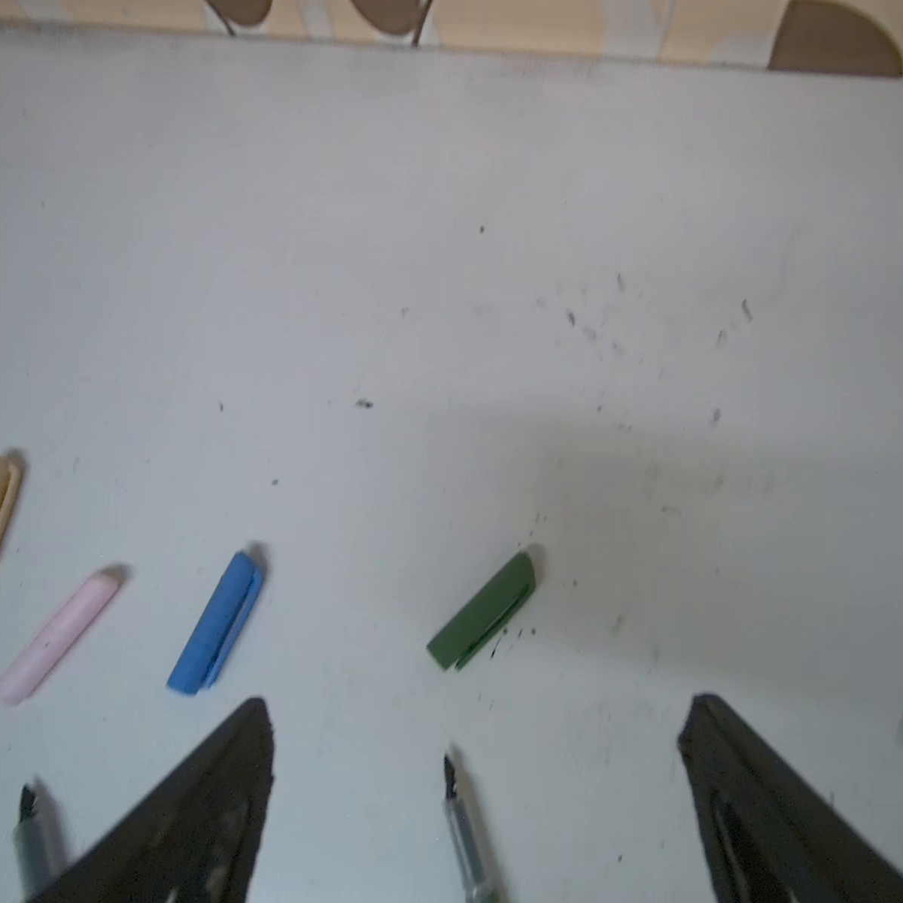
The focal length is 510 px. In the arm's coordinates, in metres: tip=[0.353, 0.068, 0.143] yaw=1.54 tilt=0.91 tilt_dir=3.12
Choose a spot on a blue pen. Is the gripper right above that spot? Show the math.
Blue pen: at (231, 603)
Going straight down, the gripper lands at: (483, 708)
Gap right in the picture ~ -0.112 m
Gap up in the picture ~ 0.041 m
Picture right, in the arm's axes = (cos(yaw), sin(yaw)) = (cos(1.54), sin(1.54)) = (0.031, 1.000)
Picture up, in the arm's axes = (-sin(yaw), cos(yaw)) = (-1.000, 0.031)
Move = gap right * picture right + gap up * picture up = -0.112 * (0.031, 1.000) + 0.041 * (-1.000, 0.031) = (-0.044, -0.111) m
Goal = tip + move = (0.353, 0.068) + (-0.044, -0.111) = (0.309, -0.043) m
Distance to move = sqrt((-0.044)**2 + (-0.111)**2) = 0.119 m
Lined up (within 0.02 m)? 0.119 >= 0.02, so no
